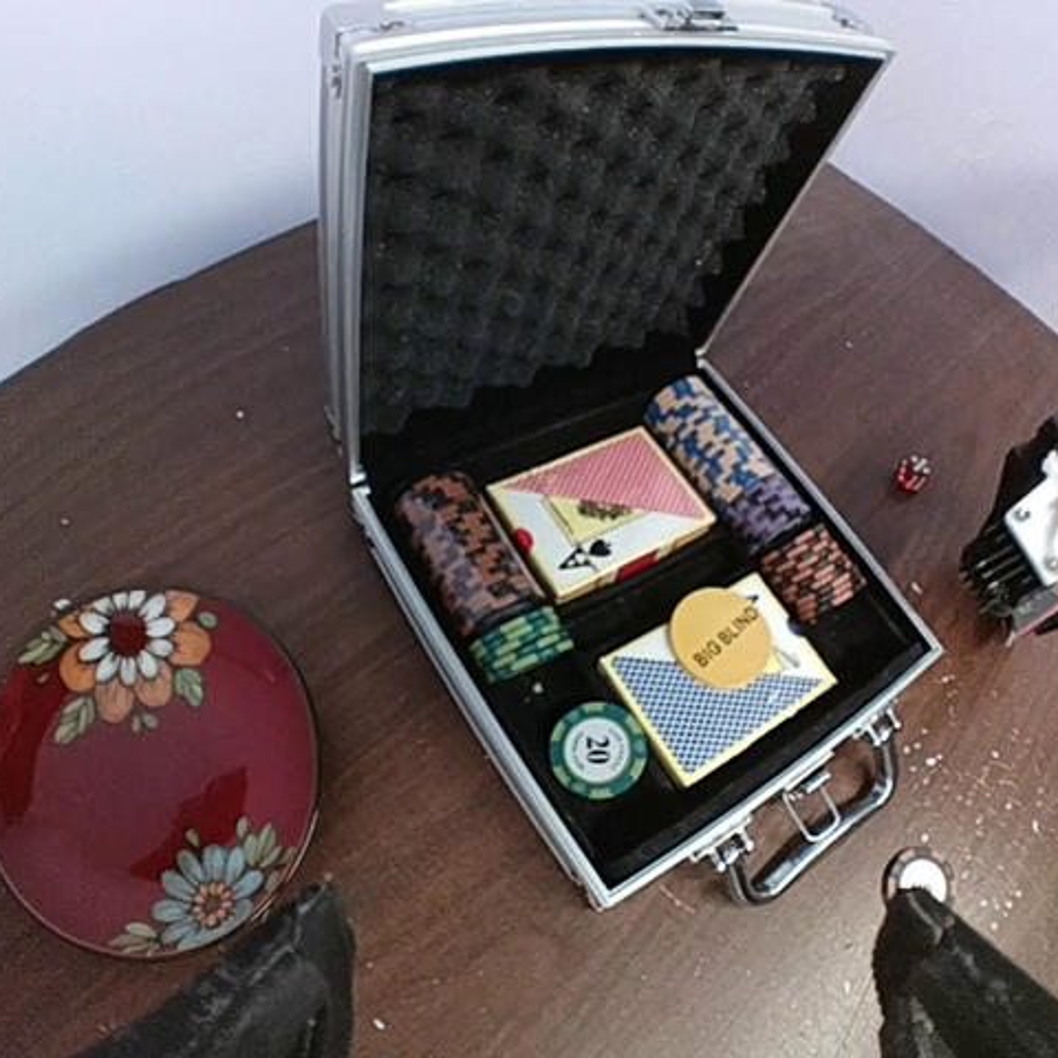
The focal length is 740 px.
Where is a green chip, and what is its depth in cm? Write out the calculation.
Location: (596, 743)
Endpoints: (563, 716), (632, 785)
Apparent size = sqrt((632 - 563)**2 + (785 - 716)**2) = 98 px
Physical size ~ 3.9 cm
Depth = focal length * physical size / apparent size = 740 * 3.9 / 98 = 29.4 cm
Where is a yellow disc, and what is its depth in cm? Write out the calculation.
Location: (717, 633)
Endpoints: (682, 600), (757, 675)
Apparent size = sqrt((757 - 682)**2 + (675 - 600)**2) = 106 px
Physical size ~ 4.6 cm
Depth = focal length * physical size / apparent size = 740 * 4.6 / 106 = 32.1 cm
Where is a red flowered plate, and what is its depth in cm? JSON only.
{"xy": [150, 759], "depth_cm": 25.9}
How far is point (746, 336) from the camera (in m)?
0.474
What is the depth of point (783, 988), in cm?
27.1
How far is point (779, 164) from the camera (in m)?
0.288
